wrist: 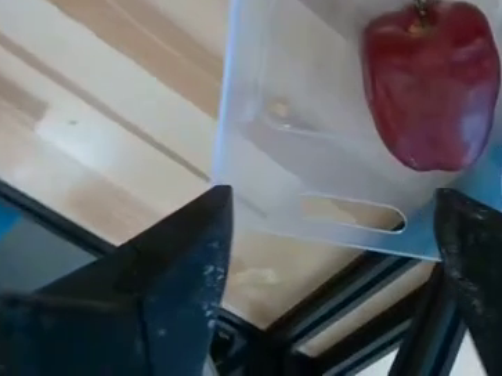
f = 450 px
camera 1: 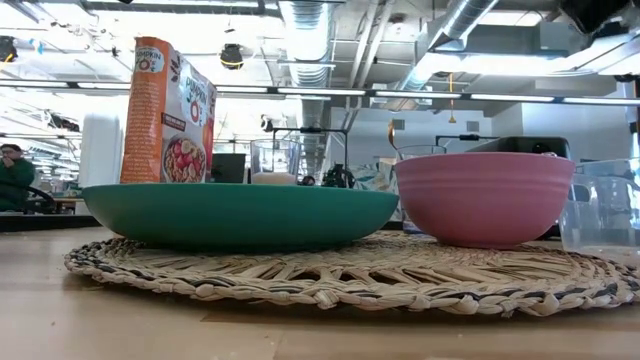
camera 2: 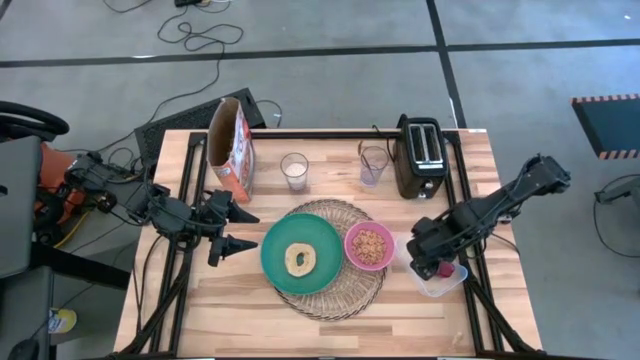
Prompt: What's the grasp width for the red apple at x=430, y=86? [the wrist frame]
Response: 64mm

